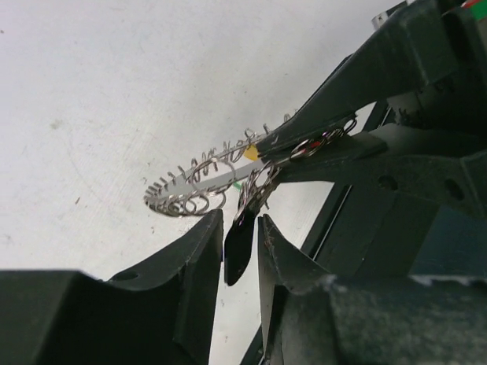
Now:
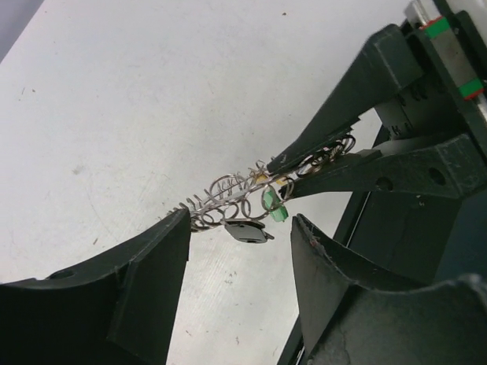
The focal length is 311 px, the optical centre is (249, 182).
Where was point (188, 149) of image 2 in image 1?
[176, 107]
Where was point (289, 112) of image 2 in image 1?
[285, 71]
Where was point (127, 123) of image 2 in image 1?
[110, 74]
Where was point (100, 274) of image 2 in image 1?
on the gripper
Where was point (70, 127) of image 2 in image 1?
[46, 76]
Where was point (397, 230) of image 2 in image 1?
[388, 200]
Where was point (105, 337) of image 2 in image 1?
on the gripper
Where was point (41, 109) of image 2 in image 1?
[12, 54]
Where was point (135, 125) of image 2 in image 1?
[118, 77]
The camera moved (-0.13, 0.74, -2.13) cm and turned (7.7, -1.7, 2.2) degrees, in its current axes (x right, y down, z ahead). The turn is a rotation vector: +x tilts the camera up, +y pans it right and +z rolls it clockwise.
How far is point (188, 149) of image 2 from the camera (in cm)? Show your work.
In image 1: (176, 107)
Lens distortion: small
Corrected for the turn = (176, 107) rotated by (-7.7, 1.7, -2.2) degrees = (185, 153)
Parallax in y = 153 - 149 = 4 px, too small to triangulate
Depth ~ 53.1 cm
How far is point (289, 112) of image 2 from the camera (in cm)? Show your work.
In image 1: (285, 71)
Lens distortion: small
Corrected for the turn = (285, 71) rotated by (-7.7, 1.7, -2.2) degrees = (289, 115)
Parallax in y = 115 - 112 = 3 px, too small to triangulate
Depth ~ 53.5 cm
